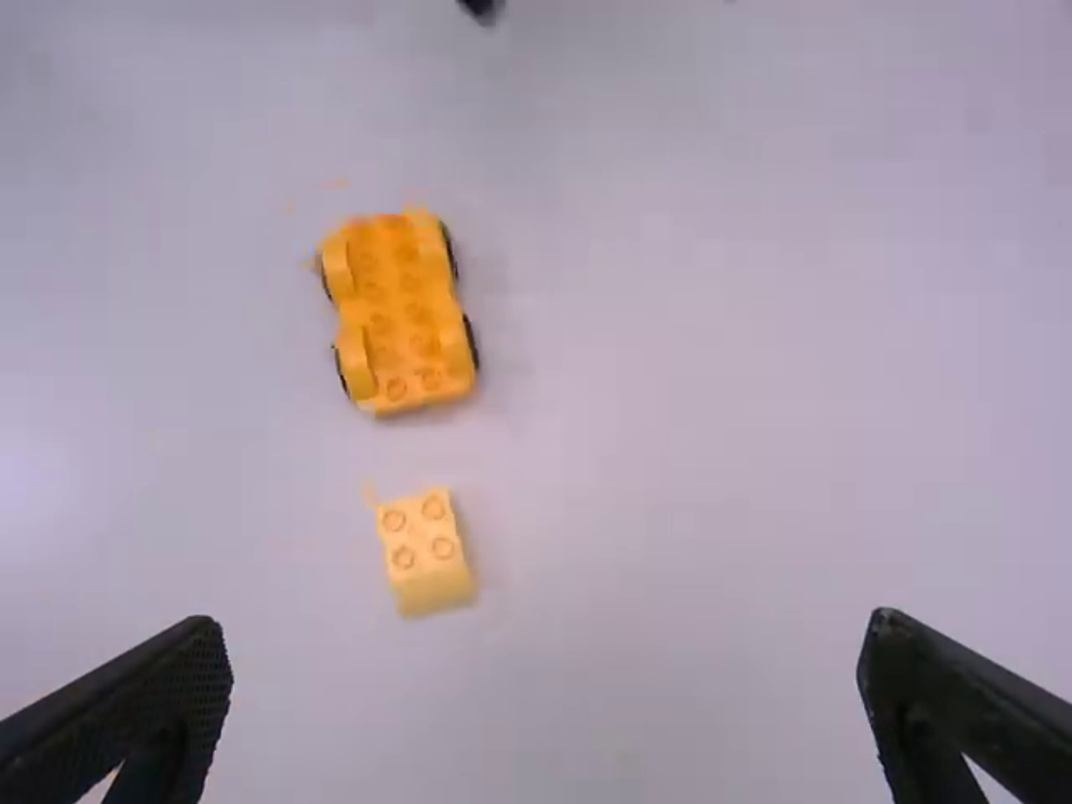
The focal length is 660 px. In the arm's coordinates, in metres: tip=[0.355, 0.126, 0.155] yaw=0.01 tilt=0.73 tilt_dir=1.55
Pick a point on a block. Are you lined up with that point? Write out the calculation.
Block: at (429, 577)
Going straight down, the gripper lands at: (533, 615)
Offset right in the picture ≈ -0.042 m
Offset up in the picture ≈ 0.015 m
Picture right, in the arm's axes = (cos(yaw), sin(yaw)) = (cos(0.01), sin(0.01)) = (1.000, 0.010)
Picture up, in the arm's axes = (-sin(yaw), cos(yaw)) = (-0.010, 1.000)
Move = offset right · picture right + offset up · picture up = -0.042 · (1.000, 0.010) + 0.015 · (-0.010, 1.000) = (-0.042, 0.015) m
Target = tip + move = (0.355, 0.126) + (-0.042, 0.015) = (0.313, 0.141) m
Distance to move = √((-0.042)² + 0.015²) = 0.045 m
Lined up (within 0.02 m)? 0.045 ≥ 0.02, so no
